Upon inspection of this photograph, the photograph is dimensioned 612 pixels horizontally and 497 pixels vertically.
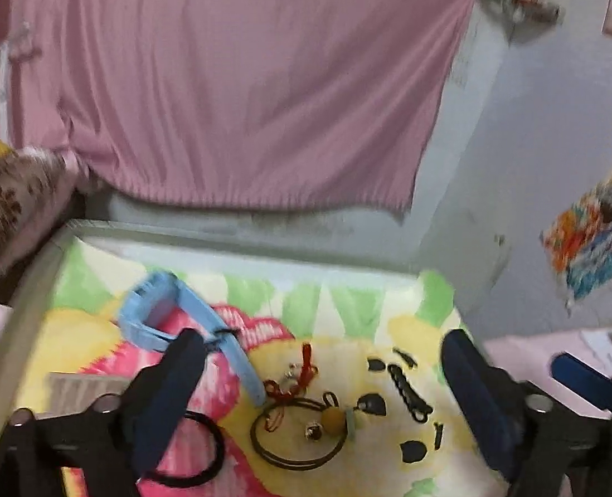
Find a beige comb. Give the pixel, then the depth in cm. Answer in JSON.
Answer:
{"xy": [67, 389], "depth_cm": 12.1}

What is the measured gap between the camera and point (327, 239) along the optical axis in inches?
54.44

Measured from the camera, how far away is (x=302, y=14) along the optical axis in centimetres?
85.0

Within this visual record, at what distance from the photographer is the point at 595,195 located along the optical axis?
0.689 metres

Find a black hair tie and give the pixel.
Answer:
(187, 451)

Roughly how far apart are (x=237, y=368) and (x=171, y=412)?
13.5cm

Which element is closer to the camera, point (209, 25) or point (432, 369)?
point (432, 369)

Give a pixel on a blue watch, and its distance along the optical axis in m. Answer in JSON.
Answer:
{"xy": [173, 311], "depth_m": 0.241}

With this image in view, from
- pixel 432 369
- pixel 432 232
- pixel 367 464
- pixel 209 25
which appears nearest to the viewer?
pixel 367 464

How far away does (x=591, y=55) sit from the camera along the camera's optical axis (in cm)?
64.7

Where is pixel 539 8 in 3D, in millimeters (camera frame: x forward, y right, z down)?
(735, 775, -812)

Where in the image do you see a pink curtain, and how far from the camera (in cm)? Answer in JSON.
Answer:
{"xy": [195, 38], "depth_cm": 85.4}

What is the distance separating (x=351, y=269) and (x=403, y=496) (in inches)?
8.35

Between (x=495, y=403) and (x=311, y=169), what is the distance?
3.699ft

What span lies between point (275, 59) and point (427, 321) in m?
0.919

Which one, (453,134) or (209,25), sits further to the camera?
(453,134)

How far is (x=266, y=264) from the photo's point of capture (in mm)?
305

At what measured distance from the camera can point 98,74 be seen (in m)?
0.835

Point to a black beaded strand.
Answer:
(410, 389)

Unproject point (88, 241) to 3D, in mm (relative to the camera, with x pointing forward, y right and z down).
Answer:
(252, -186, -5)

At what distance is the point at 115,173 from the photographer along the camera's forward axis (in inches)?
39.79

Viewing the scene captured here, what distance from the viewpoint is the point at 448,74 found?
40.81 inches

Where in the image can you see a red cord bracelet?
[304, 376]
